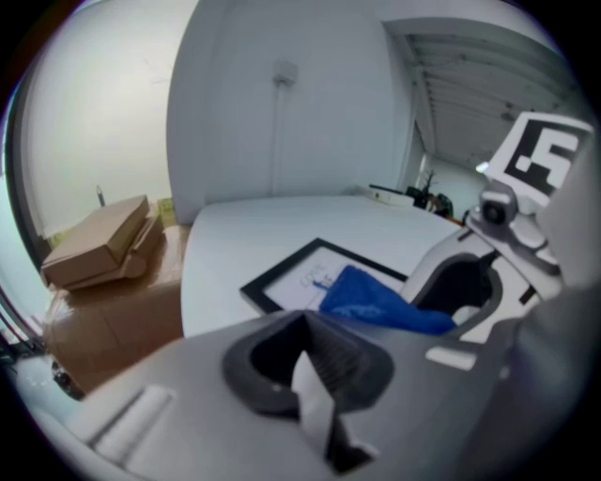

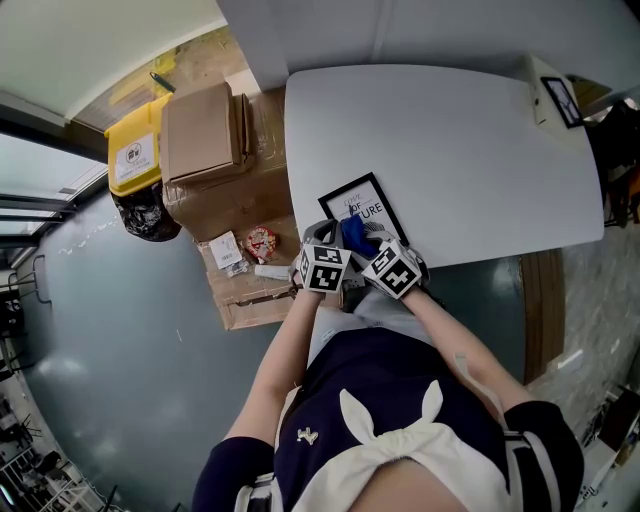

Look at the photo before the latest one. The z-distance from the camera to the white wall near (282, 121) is 43.1 centimeters.
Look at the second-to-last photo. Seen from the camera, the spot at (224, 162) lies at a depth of 38.4 centimeters.
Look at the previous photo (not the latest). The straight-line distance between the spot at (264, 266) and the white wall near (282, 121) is 53.1 centimeters.
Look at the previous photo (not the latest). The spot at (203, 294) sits 13.1 centimeters from the camera.
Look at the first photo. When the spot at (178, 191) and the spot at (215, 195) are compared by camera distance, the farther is the spot at (215, 195).
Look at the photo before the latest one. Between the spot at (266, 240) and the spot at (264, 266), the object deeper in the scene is the spot at (266, 240).
